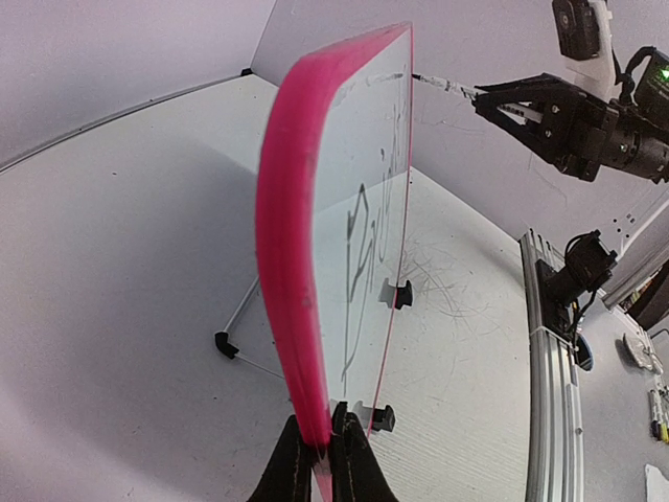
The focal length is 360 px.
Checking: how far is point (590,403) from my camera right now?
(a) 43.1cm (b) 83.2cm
a

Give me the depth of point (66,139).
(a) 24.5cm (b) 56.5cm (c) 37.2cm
c

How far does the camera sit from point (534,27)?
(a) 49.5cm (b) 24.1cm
a

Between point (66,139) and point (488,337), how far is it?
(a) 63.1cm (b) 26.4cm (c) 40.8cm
a

